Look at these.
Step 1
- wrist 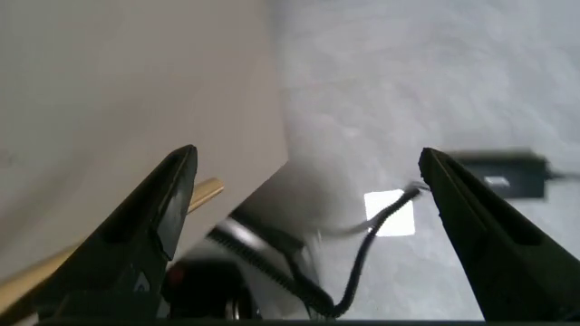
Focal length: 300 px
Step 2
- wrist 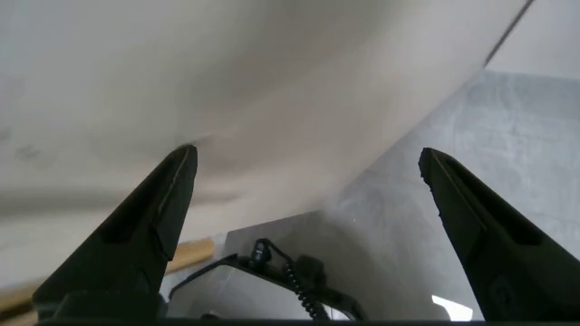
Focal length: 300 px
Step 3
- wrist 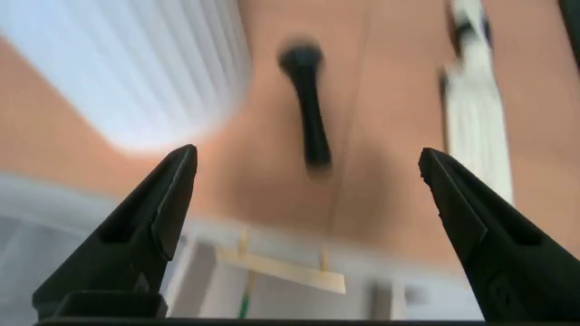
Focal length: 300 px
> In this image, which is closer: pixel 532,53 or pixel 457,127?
pixel 457,127
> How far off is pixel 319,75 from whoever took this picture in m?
0.271
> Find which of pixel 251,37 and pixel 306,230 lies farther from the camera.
pixel 251,37
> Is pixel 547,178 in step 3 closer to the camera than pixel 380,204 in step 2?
Yes.
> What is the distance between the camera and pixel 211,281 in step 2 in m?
0.519
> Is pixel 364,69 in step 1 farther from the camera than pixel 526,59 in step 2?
Yes.
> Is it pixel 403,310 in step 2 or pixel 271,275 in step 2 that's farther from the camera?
pixel 403,310 in step 2
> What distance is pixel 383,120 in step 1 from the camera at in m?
0.677
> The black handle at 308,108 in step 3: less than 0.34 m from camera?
Yes.
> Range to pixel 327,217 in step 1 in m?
0.742
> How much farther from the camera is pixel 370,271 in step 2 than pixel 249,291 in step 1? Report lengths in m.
0.093
